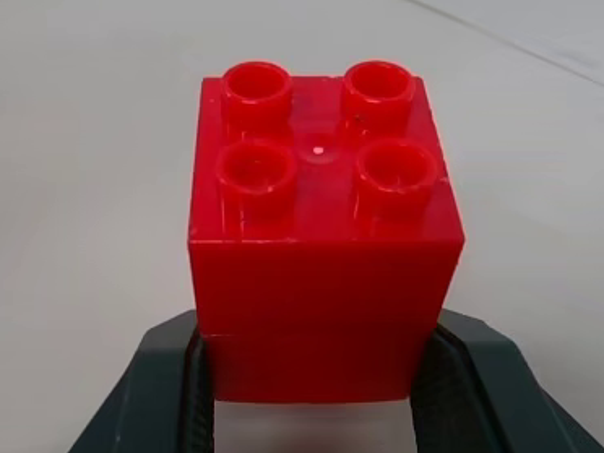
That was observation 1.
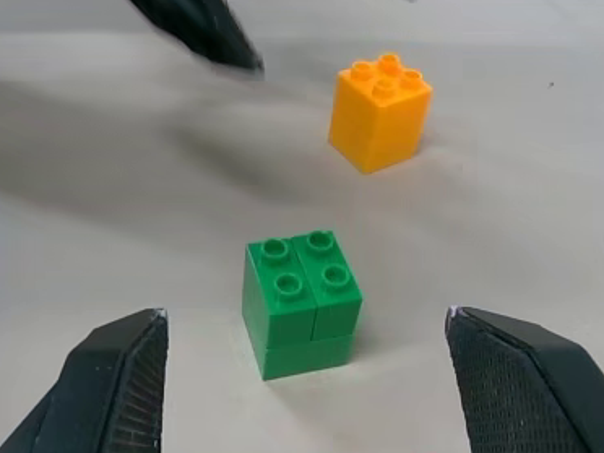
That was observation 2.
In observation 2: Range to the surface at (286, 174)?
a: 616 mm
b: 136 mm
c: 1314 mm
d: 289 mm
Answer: d
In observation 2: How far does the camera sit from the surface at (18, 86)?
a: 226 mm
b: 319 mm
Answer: b
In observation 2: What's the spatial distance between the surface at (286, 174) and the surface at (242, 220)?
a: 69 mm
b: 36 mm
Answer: b
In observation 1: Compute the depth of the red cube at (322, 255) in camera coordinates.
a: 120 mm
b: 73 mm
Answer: b
